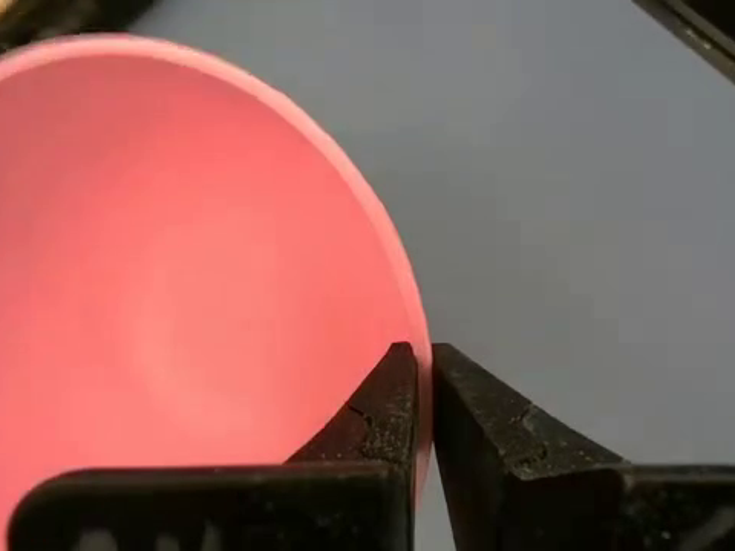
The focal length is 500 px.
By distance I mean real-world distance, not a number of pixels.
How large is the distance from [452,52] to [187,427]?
29.2 cm

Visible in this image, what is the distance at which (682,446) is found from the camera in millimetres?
266

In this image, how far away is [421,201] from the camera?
0.319 meters

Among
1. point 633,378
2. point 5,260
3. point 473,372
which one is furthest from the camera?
point 633,378

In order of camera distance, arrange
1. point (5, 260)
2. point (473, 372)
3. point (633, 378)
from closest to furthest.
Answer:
1. point (473, 372)
2. point (5, 260)
3. point (633, 378)

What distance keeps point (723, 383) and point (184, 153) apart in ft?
0.969

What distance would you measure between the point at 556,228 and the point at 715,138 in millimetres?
107

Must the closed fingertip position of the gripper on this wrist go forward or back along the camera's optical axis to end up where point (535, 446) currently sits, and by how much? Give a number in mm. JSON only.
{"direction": "back", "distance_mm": 47}

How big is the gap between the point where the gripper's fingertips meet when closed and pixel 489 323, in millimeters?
197

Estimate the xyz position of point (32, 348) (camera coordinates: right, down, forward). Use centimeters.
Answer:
(-9.9, 2.2, 14.7)

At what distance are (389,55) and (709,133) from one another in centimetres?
20.8

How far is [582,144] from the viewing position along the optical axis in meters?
0.305

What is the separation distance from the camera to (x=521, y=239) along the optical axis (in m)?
0.303

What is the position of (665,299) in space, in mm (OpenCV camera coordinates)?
(173, 14, 282)

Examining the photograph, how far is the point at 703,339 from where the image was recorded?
27.4 cm

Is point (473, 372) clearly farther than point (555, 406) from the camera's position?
No

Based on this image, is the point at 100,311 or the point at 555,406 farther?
the point at 555,406

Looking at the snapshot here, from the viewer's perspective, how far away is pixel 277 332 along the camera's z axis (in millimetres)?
148

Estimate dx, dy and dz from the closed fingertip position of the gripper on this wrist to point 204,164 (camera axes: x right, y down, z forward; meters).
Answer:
(-0.056, -0.050, 0.025)

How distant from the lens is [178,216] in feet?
0.476

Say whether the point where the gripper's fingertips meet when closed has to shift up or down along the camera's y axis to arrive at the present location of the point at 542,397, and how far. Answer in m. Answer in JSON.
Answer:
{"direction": "down", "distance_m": 0.050}

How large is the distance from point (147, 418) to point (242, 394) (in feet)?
0.101

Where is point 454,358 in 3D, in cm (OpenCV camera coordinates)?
(1.7, 1.6, 9.6)

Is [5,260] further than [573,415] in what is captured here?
No

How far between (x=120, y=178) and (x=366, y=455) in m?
0.114

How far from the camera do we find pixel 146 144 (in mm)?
132

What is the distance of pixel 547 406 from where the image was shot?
28.2cm
